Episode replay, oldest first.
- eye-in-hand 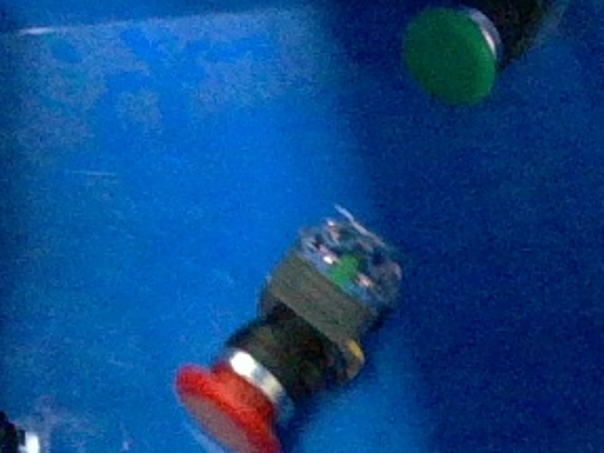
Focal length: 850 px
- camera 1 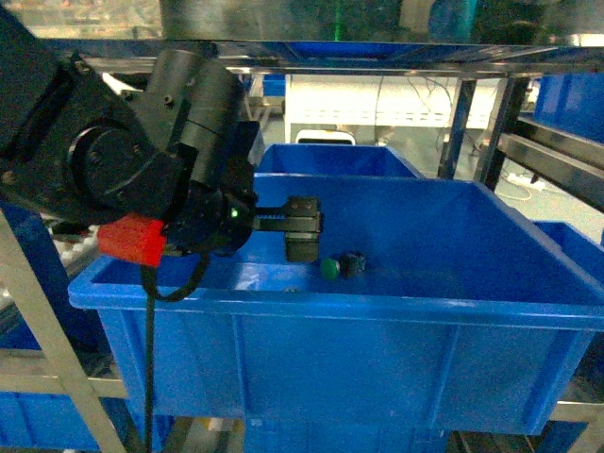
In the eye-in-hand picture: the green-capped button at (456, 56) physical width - 3.3 centimetres.
